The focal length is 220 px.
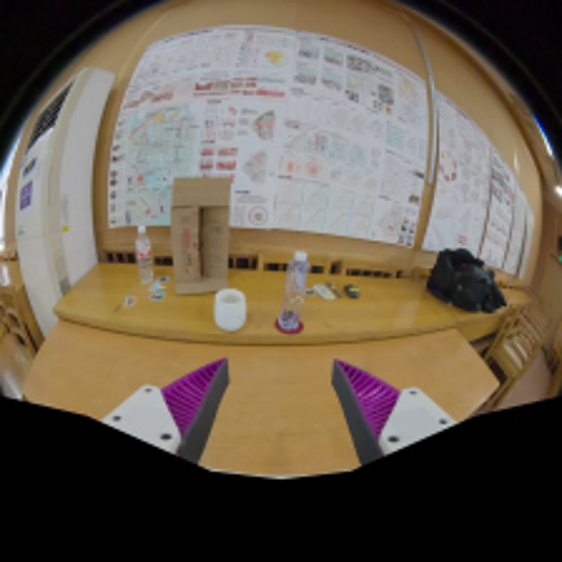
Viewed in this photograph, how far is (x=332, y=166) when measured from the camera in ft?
2.89

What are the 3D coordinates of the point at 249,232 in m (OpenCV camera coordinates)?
(-0.146, -0.221, 0.987)

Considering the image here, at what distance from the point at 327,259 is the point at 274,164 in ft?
1.70

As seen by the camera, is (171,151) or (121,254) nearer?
(171,151)

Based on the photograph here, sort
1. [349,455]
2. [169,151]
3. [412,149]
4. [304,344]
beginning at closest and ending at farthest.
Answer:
1. [349,455]
2. [304,344]
3. [169,151]
4. [412,149]

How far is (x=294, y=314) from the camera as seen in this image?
0.63 meters

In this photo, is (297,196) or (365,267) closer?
(297,196)

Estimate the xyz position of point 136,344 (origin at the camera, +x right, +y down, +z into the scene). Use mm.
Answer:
(-441, 197, 540)

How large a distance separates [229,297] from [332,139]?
806mm

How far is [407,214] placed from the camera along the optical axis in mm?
1026

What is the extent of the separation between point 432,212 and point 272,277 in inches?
40.34

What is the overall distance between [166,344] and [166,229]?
0.59 metres

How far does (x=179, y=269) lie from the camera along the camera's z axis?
0.79m

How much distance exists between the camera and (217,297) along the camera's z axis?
1.931 feet

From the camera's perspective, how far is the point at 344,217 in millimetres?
997

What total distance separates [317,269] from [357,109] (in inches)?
33.67

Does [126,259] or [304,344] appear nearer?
[304,344]

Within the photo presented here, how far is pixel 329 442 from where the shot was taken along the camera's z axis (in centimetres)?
37.5

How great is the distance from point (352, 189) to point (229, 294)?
2.447 ft

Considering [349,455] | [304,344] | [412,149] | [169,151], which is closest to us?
[349,455]

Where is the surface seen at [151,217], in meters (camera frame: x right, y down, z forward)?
(-0.605, -0.295, 0.866)

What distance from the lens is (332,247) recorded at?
1.07 meters

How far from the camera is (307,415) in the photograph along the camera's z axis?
0.44 metres
